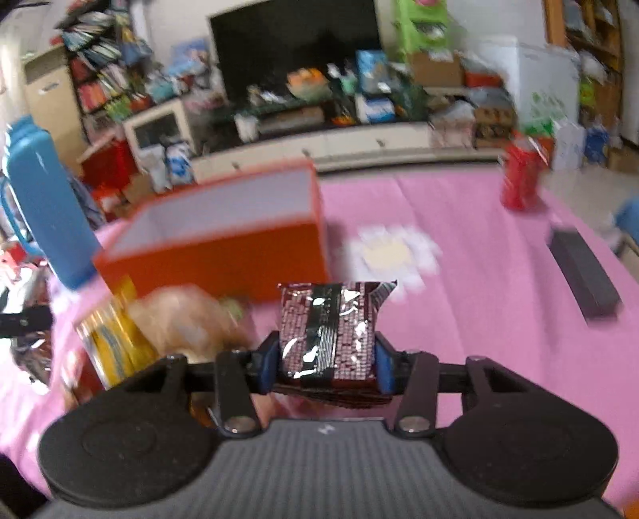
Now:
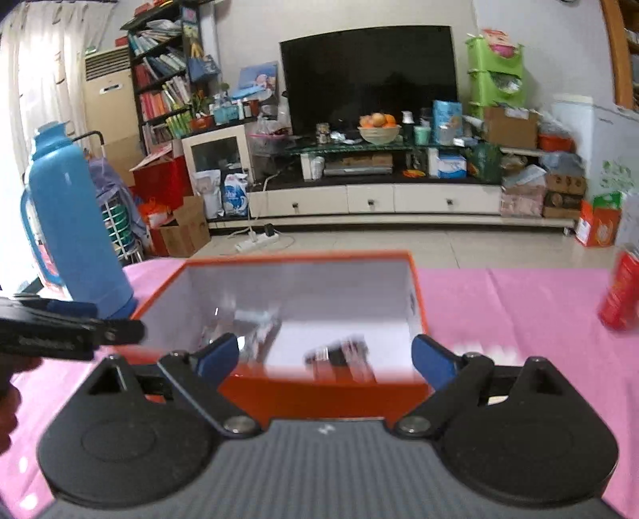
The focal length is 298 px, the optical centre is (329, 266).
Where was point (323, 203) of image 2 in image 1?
[261, 159]
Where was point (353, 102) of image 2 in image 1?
[282, 64]
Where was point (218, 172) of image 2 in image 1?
[160, 147]
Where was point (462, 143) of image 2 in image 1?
[388, 87]
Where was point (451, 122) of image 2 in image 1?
[375, 70]
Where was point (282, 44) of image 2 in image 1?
[211, 19]
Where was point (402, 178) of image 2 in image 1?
[333, 126]
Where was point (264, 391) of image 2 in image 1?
[208, 252]
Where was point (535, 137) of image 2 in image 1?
[461, 77]
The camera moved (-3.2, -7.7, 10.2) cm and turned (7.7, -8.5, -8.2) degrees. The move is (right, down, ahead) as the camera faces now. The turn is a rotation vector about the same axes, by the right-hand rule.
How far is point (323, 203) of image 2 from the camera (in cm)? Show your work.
Same point in image 1: (261, 159)
Lens distortion: too large to triangulate
Depth by eye ≈ 152.8 cm
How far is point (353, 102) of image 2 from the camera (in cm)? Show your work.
Same point in image 1: (282, 64)
Lens distortion: too large to triangulate
Depth by eye ≈ 149.1 cm
